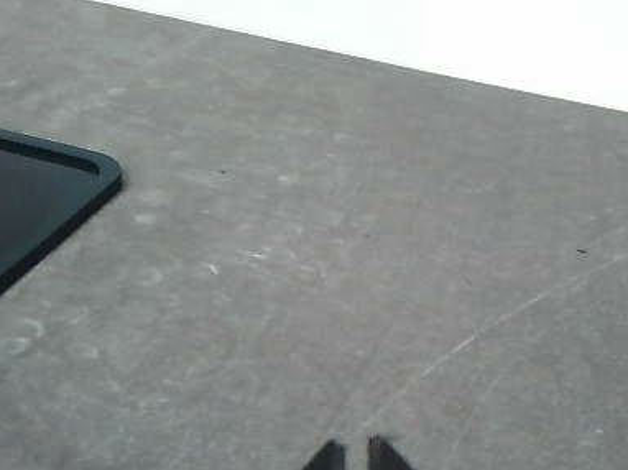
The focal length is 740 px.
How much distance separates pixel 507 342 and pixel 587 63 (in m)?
0.421

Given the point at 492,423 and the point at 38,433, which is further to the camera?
the point at 492,423

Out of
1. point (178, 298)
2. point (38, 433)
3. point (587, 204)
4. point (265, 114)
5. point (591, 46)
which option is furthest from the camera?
point (591, 46)

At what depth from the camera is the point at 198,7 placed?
745 millimetres

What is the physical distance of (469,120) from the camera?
0.611m

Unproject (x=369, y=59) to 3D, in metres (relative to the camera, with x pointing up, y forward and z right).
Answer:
(0.166, 0.718, 0.053)

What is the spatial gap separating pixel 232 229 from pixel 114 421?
0.155 metres

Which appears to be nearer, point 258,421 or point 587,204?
point 258,421

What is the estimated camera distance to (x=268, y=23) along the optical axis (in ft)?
2.411

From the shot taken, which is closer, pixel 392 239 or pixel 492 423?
pixel 492 423

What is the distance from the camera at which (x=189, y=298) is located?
13.87 inches

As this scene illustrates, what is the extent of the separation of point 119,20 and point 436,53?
29.5 cm

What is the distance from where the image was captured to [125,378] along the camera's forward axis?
30.0cm

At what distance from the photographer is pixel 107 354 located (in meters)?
0.312

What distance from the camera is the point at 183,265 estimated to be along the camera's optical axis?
0.375 metres

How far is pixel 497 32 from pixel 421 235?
0.332 m

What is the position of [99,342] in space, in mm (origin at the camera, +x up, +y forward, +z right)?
(-46, 317, -90)

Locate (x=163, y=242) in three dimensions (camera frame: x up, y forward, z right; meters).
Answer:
(-0.004, 0.392, -0.078)

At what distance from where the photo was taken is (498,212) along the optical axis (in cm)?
47.2

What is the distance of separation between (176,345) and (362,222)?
0.156 meters

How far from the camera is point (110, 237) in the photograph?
1.280ft

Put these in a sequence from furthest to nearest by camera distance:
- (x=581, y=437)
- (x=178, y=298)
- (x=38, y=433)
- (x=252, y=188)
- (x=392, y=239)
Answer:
(x=252, y=188), (x=392, y=239), (x=178, y=298), (x=581, y=437), (x=38, y=433)

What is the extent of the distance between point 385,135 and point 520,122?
13.7cm
